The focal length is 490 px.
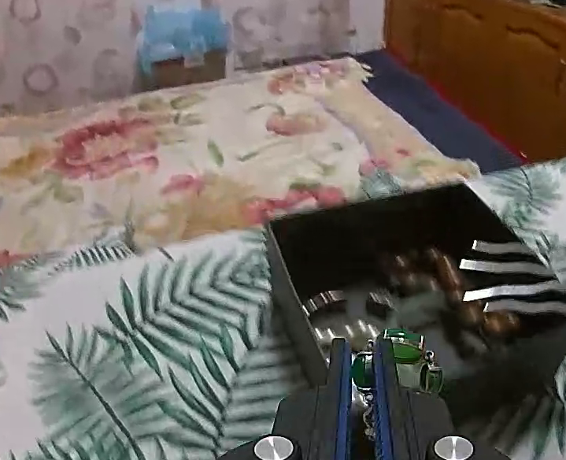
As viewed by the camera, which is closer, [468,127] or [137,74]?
[468,127]

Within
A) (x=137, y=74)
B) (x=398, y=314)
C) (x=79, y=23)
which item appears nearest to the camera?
(x=398, y=314)

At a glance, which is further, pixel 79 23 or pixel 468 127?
pixel 79 23

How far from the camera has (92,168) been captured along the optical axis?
1011 millimetres

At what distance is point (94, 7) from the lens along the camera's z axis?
1.72 metres

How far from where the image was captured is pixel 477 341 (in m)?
0.24

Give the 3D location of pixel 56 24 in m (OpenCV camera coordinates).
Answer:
(-0.951, -0.818, 1.691)

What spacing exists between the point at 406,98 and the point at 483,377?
1151 mm

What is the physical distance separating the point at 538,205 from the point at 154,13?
6.192ft

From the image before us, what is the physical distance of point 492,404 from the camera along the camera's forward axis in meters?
0.21

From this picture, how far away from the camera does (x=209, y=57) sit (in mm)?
1824

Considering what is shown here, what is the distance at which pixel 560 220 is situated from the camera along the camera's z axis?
34.0 centimetres

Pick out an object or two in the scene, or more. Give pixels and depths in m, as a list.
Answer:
- table (64, 376): 0.252 m
- box (521, 368): 0.195 m

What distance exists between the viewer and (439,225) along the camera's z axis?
294 mm

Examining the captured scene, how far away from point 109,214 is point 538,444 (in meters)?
0.81

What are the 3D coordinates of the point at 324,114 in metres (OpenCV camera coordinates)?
(0.100, -0.287, 1.180)

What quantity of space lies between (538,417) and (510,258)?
8.8 cm

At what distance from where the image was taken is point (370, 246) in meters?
0.29
